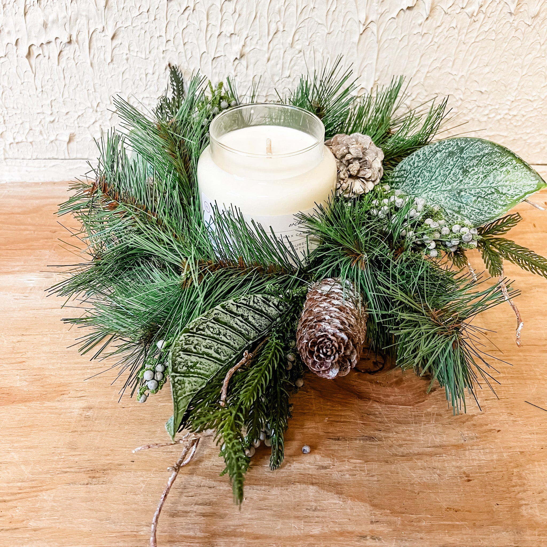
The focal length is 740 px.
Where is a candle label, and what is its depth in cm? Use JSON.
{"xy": [276, 223], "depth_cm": 53.9}
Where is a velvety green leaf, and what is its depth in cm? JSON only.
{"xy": [216, 346], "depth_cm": 48.5}
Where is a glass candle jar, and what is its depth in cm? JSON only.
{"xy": [267, 167], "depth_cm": 53.0}
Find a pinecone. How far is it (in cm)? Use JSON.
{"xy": [330, 329], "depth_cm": 48.8}
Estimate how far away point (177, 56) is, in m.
0.736
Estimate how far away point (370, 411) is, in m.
0.551
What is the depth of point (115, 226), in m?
0.567
